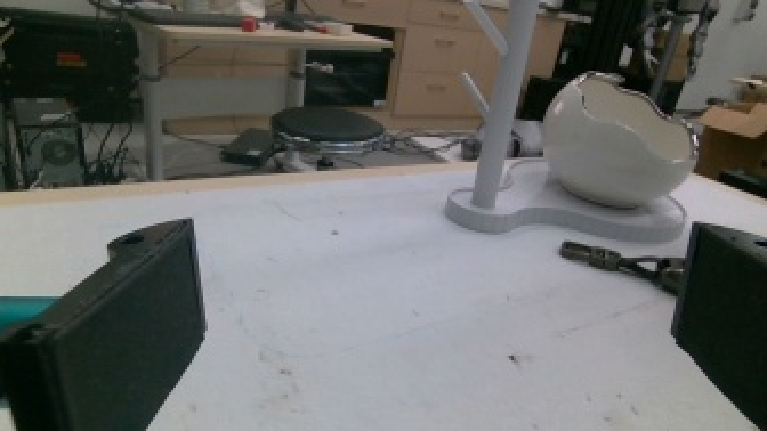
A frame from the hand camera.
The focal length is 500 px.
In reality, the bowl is 12.7 cm wide.
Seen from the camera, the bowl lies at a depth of 40.1 cm.
